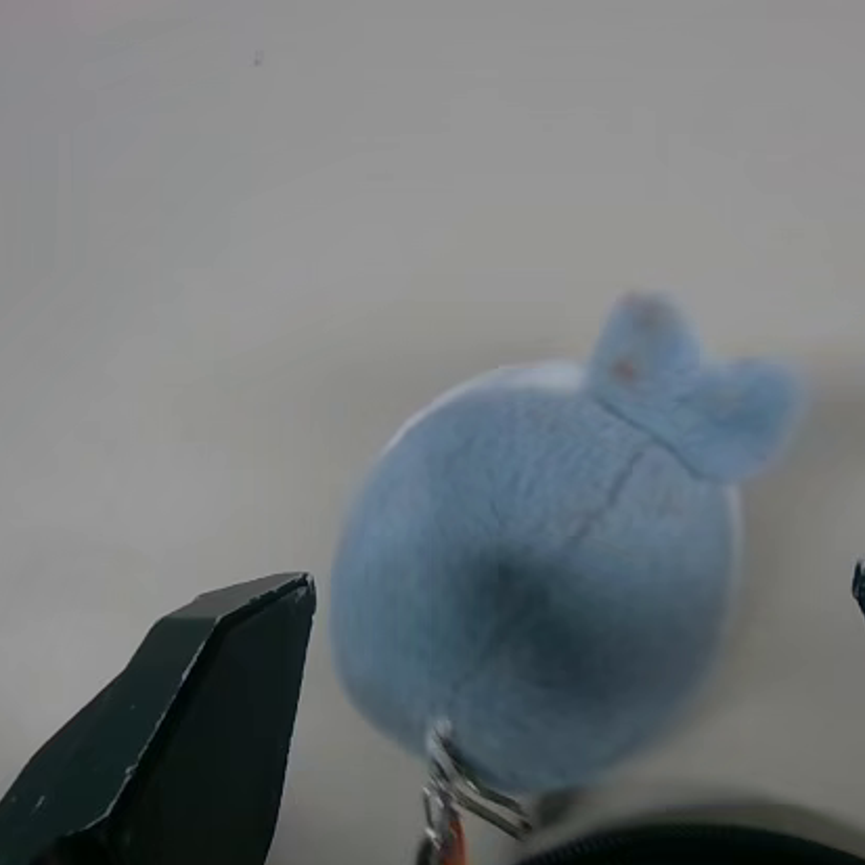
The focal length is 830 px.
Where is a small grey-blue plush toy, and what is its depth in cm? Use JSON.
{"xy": [533, 581], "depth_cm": 12.8}
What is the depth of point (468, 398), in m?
0.14
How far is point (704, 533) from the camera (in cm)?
13.3
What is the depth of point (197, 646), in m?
0.07
